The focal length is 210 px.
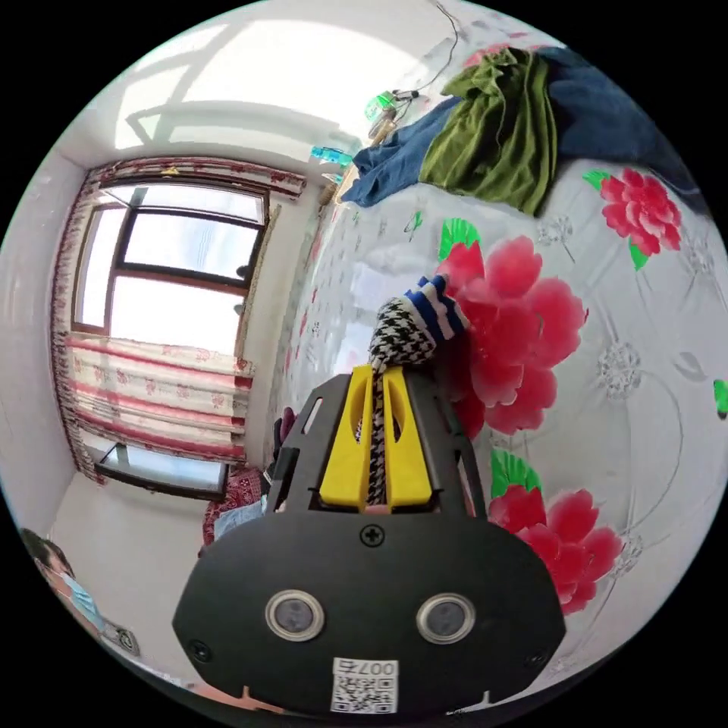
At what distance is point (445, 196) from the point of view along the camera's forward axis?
26.4cm

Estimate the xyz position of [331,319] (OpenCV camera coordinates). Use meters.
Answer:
(-0.123, -0.179, 0.722)

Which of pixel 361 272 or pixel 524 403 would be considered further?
pixel 361 272

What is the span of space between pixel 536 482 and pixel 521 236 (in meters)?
0.231

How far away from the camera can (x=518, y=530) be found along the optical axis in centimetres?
12.5

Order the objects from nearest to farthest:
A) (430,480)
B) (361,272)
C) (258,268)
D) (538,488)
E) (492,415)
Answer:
1. (430,480)
2. (538,488)
3. (492,415)
4. (361,272)
5. (258,268)

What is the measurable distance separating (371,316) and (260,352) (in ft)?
6.184

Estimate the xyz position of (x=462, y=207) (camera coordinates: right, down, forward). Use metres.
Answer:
(0.135, -0.231, 0.232)

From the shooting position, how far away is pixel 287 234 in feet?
5.460

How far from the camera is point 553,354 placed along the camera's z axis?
0.439 feet

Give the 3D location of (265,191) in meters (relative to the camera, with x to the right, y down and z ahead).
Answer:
(-0.703, -1.254, 1.078)

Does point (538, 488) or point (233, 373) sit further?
point (233, 373)

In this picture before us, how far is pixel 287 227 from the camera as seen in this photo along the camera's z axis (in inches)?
64.16

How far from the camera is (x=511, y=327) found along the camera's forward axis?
17.2 cm

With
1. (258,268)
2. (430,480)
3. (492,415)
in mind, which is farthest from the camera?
(258,268)

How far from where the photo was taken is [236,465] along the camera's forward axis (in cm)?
206.1

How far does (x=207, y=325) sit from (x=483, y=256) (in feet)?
7.927

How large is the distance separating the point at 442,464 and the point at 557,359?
0.147m

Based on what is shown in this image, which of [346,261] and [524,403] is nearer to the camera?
[524,403]

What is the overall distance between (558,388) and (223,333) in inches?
96.96

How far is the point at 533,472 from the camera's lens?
0.431ft

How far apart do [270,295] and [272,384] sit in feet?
2.935

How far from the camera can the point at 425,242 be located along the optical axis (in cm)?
30.4
